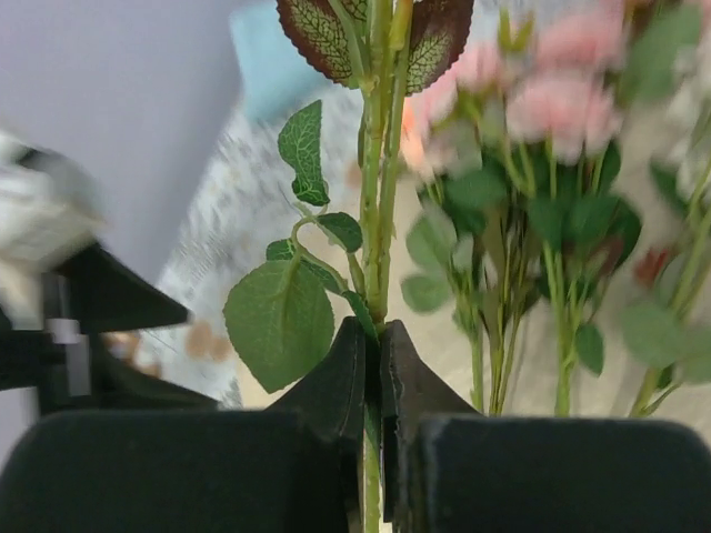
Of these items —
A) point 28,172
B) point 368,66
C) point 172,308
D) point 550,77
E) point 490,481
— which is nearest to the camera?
point 490,481

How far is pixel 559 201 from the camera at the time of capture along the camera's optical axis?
0.295 meters

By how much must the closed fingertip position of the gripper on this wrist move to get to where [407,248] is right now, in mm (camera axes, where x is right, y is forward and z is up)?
(35, 231, 34)

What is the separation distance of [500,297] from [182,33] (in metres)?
0.523

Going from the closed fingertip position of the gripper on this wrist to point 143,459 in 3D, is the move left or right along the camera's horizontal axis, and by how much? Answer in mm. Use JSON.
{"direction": "left", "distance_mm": 21}

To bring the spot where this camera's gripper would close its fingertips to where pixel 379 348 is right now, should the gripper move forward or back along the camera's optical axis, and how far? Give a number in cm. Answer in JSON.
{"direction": "back", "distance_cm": 3.3}

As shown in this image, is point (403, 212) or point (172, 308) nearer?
point (172, 308)

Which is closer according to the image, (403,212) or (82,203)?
(82,203)

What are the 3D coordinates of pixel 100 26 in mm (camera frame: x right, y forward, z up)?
(-279, 539, 264)

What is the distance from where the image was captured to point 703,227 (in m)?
0.259

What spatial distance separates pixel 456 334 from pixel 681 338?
0.500 ft

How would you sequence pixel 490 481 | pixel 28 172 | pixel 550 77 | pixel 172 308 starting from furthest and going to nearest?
pixel 172 308
pixel 550 77
pixel 28 172
pixel 490 481

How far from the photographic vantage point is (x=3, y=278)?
0.219 m

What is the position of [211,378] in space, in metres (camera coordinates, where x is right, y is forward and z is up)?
(-0.153, 0.518, -0.119)

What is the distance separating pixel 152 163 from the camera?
0.628 meters

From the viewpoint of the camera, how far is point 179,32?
0.601 meters

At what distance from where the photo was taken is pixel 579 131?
11.41 inches

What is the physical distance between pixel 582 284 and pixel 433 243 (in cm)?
11.5

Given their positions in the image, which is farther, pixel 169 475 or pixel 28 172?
pixel 28 172

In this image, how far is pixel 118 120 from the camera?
0.582 meters

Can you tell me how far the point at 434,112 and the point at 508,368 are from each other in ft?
0.592

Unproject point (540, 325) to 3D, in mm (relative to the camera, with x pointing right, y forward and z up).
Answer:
(130, 331, -42)

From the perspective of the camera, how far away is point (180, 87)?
24.54 inches

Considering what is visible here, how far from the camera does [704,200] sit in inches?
10.31

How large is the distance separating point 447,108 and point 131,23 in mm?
433

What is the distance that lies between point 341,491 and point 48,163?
0.234 metres

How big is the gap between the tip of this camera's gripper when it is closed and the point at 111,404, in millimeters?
184
